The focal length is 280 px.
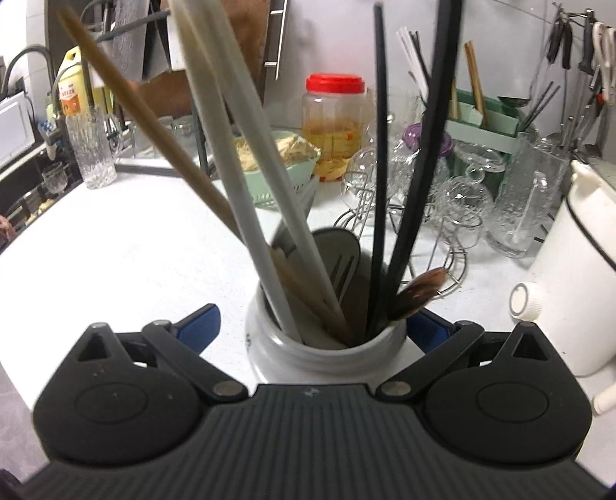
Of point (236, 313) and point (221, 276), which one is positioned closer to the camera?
point (236, 313)

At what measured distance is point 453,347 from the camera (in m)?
0.072

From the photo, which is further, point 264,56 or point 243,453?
point 264,56

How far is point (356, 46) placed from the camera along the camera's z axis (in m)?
0.384

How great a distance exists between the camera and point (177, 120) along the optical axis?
465 millimetres

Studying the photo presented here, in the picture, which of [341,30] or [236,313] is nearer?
[236,313]

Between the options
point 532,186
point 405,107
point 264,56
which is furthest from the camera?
point 264,56

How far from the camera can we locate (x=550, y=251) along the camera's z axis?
210 mm

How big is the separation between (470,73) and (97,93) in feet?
2.246

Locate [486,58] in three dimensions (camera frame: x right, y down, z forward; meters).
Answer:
(0.293, -0.310, 0.318)

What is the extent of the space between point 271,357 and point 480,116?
0.392 m

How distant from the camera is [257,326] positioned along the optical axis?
4.68 inches

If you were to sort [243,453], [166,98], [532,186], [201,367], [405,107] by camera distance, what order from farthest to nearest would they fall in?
[166,98]
[405,107]
[532,186]
[201,367]
[243,453]

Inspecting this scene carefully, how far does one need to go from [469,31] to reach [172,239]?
552 millimetres

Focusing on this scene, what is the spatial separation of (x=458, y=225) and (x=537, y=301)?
0.410 ft

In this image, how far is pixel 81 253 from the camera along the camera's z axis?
31.4 cm

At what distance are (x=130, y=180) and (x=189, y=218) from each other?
0.712ft

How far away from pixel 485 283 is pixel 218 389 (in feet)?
1.082

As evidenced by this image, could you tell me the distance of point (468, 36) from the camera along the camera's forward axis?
0.307 meters

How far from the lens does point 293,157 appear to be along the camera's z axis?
348mm

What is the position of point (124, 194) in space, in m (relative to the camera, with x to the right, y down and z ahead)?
(-0.330, -0.097, 0.429)

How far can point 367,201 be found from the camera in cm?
33.9

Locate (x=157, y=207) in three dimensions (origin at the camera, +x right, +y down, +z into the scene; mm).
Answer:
(-234, -63, 396)
